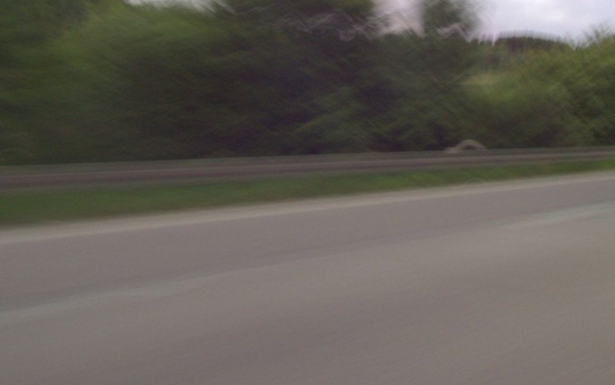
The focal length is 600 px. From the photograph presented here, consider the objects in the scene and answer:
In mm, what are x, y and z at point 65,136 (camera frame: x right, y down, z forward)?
(-5525, -1247, 13749)

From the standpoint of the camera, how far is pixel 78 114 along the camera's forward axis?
16498 millimetres

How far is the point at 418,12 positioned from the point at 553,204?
35.2 feet

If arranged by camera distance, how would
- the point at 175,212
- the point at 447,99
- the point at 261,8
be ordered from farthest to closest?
the point at 447,99, the point at 261,8, the point at 175,212

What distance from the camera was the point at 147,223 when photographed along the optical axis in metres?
9.07

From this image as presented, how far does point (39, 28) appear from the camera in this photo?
1302 centimetres

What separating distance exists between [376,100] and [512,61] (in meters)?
14.2

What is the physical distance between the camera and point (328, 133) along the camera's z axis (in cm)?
1782

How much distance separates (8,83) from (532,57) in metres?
25.4

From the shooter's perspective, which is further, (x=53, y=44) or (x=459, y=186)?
(x=459, y=186)

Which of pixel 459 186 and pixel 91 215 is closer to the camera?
pixel 91 215

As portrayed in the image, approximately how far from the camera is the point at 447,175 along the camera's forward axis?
50.3ft

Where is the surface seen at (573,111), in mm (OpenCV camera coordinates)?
(12547, -3673, 27737)

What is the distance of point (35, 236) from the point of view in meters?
8.07

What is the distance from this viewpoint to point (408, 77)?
22426 millimetres

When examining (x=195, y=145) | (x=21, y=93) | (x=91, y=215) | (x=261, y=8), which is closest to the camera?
(x=91, y=215)

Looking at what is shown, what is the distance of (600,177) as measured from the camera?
17721 mm

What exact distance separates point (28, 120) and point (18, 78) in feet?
4.91

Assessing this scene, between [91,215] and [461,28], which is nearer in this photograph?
[91,215]

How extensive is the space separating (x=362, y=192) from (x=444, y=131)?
32.0 feet

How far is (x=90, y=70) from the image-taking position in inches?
609

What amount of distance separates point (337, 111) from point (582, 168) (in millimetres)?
8428

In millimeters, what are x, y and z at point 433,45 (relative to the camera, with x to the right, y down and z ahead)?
(4662, -5175, 21473)
